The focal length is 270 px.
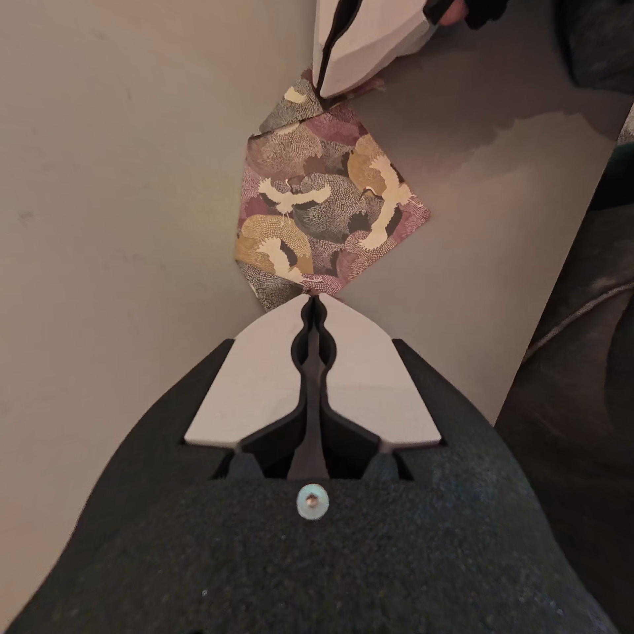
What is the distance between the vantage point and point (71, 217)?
13.5 centimetres

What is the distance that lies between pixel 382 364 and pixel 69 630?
0.254 feet

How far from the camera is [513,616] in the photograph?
0.122 ft

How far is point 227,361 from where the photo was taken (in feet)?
0.281

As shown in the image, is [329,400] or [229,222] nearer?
[329,400]

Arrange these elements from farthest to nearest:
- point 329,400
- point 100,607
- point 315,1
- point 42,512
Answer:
1. point 315,1
2. point 42,512
3. point 329,400
4. point 100,607

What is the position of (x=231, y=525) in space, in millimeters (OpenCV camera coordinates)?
(-15, 36, 46)

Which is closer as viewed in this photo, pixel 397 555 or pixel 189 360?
pixel 397 555

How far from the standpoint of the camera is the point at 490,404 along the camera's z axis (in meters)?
0.157

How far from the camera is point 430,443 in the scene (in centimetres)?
6.3

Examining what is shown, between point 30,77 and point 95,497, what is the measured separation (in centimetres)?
20.3

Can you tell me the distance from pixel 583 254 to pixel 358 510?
0.218 meters

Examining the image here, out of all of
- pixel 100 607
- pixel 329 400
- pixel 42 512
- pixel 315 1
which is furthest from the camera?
pixel 315 1

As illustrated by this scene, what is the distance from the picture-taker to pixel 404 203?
0.507 feet

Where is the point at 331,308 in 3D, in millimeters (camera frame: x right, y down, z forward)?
(6, -4, 112)

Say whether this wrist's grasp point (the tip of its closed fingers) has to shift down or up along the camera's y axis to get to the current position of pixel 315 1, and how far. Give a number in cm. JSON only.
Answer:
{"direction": "up", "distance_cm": 16.9}

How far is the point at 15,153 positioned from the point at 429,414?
0.219 metres

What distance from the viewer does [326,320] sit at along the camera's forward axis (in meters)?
0.105

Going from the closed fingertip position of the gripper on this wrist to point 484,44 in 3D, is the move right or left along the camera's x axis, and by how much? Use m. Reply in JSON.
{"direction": "right", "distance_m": 0.103}

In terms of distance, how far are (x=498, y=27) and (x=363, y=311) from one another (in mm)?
193

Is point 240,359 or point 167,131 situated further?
point 167,131

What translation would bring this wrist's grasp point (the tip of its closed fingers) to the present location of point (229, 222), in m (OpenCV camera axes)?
(-0.046, -0.041, 0.001)

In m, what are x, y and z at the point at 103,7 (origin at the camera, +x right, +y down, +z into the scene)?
(-0.111, -0.161, 0.139)

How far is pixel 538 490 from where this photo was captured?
0.533ft

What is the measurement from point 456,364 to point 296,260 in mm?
110

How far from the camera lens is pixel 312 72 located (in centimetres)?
14.1

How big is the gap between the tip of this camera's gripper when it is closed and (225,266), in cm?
5.1
